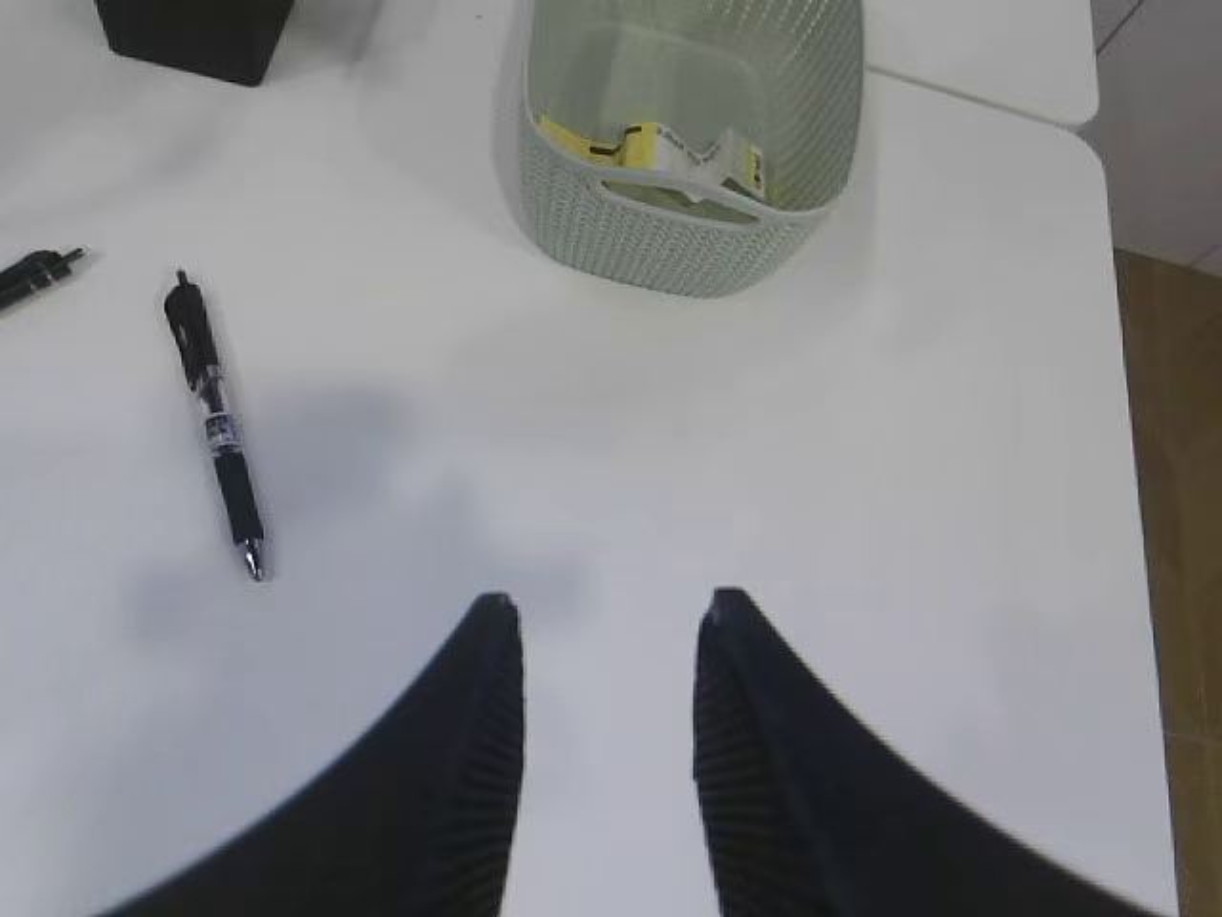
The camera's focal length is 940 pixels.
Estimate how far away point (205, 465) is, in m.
0.390
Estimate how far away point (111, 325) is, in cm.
40.8
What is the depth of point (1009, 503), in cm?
46.2
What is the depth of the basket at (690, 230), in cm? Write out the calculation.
Real size ≈ 15.3 cm
Edges: (514, 149), (854, 149)
Apparent size = 854 - 514 = 340 px
Depth = focal length · real size / apparent size = 940 · 15.3 / 340 = 42.3 cm
